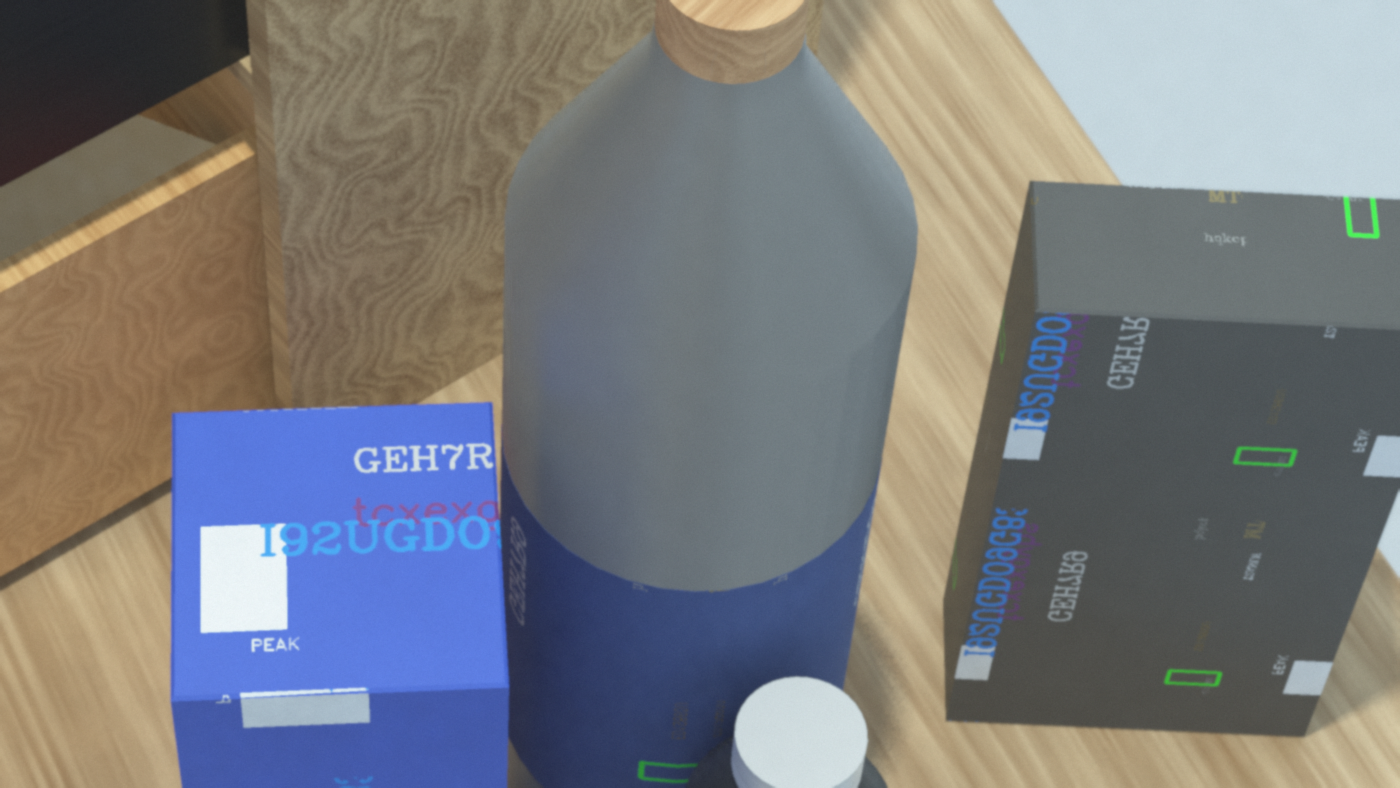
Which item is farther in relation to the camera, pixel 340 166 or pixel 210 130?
pixel 210 130

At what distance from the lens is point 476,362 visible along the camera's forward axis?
1014 mm

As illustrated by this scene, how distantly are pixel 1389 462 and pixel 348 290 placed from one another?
27.7 cm

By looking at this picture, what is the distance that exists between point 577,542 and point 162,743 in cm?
19.6

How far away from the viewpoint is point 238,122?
1.011m

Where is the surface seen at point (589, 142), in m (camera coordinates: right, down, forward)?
(-0.023, -0.051, 0.726)

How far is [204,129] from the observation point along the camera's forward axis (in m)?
1.038

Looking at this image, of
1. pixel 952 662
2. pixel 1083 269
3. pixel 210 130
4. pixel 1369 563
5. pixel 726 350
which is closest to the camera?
pixel 726 350

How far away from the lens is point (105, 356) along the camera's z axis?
918mm

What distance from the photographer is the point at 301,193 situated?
2.942ft

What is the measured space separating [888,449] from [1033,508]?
0.139 meters

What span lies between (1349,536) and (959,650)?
0.110 m

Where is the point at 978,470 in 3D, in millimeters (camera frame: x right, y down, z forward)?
(71, 19, 906)

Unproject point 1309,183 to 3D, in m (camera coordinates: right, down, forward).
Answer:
(0.354, -0.122, 2.069)

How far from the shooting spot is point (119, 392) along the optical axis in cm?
93.3

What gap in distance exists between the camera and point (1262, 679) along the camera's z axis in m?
0.936

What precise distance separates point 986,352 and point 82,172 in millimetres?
263

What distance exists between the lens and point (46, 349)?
0.898m

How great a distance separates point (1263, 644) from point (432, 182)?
9.74 inches

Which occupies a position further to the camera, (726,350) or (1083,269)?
(1083,269)

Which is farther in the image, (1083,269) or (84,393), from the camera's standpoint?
(84,393)

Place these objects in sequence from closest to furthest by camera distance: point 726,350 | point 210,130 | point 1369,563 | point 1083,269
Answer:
point 726,350 → point 1083,269 → point 1369,563 → point 210,130

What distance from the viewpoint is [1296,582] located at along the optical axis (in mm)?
897
